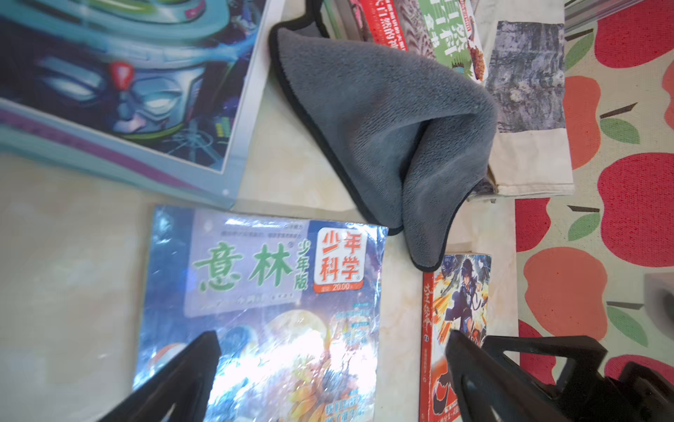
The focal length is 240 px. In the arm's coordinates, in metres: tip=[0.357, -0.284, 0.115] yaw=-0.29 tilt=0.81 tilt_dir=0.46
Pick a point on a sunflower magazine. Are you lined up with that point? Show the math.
Sunflower magazine: at (262, 291)
Spot straight below the gripper: (252, 287)
Offset right in the picture ≈ 0.007 m
Offset up in the picture ≈ -0.004 m
Picture right, in the arm's axes = (cos(yaw), sin(yaw)) = (cos(-0.29), sin(-0.29)) = (0.958, -0.286)
Picture up, in the arm's axes = (-sin(yaw), cos(yaw)) = (0.286, 0.958)
Move = offset right · picture right + offset up · picture up = 0.007 · (0.958, -0.286) + (-0.004) · (0.286, 0.958) = (0.006, -0.006) m
Goal = tip + move = (0.357, -0.284) + (0.006, -0.006) = (0.363, -0.290) m
Distance to move = √(0.006² + (-0.006)²) = 0.008 m
Lined up (within 0.02 m)? 0.008 < 0.02, so yes
